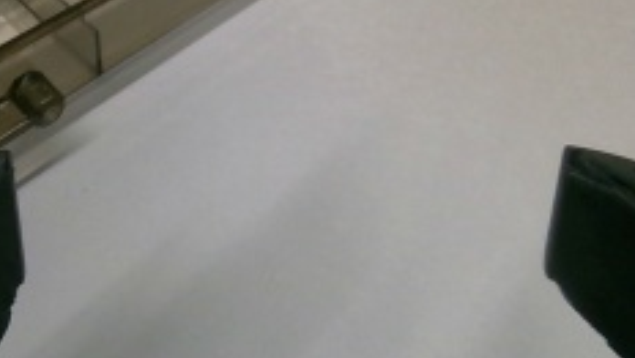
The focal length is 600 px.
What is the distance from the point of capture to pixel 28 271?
130mm

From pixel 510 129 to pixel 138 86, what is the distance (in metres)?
0.110

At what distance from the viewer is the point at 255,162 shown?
0.160 meters

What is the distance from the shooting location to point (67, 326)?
0.126m

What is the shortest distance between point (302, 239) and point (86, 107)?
69 millimetres

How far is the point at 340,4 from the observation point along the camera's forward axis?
0.200 m

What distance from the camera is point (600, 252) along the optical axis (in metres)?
0.088

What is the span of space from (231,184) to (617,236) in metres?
0.093

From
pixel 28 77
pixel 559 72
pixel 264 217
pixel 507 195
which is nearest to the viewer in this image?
pixel 28 77

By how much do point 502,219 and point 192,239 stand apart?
0.271 feet

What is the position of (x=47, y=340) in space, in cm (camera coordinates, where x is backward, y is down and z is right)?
(-12.4, 3.5, -5.9)

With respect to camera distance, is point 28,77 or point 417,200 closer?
point 28,77

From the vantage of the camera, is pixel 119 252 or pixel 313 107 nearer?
pixel 119 252

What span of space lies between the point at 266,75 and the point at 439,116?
0.172 ft

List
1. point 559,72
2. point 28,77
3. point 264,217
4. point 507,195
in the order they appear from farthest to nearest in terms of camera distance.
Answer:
1. point 559,72
2. point 507,195
3. point 264,217
4. point 28,77

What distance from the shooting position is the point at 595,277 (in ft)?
0.296

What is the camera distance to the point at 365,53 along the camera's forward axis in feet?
0.623

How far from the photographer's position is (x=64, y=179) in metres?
0.144

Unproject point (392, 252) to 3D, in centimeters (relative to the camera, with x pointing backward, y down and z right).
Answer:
(-15.5, 1.8, 1.8)

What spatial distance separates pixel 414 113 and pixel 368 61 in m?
0.023

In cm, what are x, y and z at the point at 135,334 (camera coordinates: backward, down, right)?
(-12.9, 3.5, -4.0)

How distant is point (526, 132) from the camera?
18.7cm

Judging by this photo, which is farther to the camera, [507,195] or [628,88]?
[628,88]
